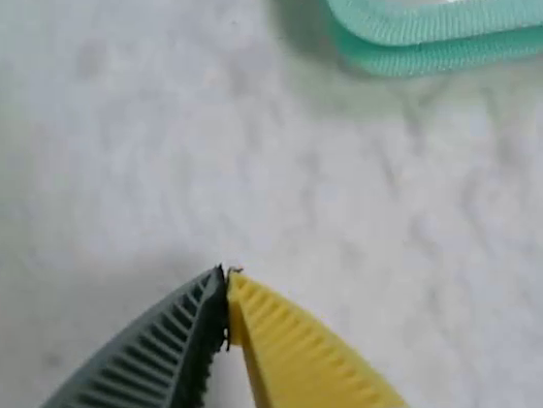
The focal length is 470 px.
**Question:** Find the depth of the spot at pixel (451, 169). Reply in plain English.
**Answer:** The spot at pixel (451, 169) has a depth from the camera of 6.6 inches.

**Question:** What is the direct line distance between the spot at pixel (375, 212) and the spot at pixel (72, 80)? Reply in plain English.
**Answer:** From the spot at pixel (375, 212) to the spot at pixel (72, 80) it is 4.9 inches.

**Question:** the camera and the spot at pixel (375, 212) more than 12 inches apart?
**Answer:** no

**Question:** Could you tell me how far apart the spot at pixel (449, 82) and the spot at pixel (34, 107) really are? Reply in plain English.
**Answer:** The straight-line distance between the spot at pixel (449, 82) and the spot at pixel (34, 107) is 6.1 inches.

